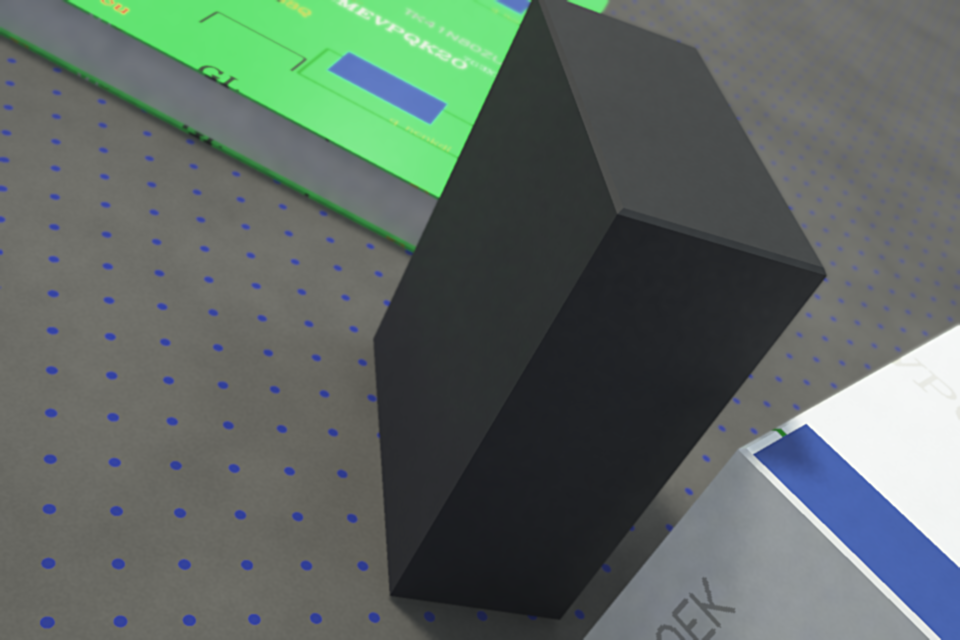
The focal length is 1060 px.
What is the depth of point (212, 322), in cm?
24.9
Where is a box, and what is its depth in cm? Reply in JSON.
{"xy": [574, 313], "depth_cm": 16.6}
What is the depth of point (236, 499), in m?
0.213
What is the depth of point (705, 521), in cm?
18.3
